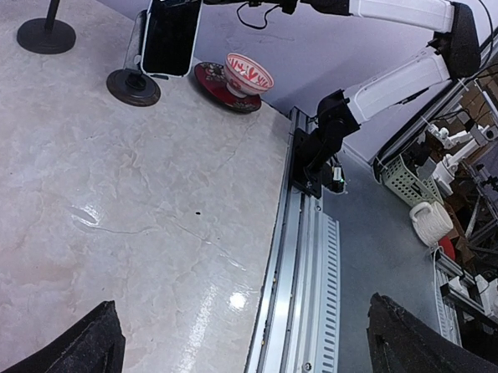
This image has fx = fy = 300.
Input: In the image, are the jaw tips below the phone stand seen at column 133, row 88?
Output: yes
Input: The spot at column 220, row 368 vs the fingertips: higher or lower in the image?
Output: lower
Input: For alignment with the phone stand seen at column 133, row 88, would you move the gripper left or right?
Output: left
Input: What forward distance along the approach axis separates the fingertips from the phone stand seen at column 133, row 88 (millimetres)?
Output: 388 mm
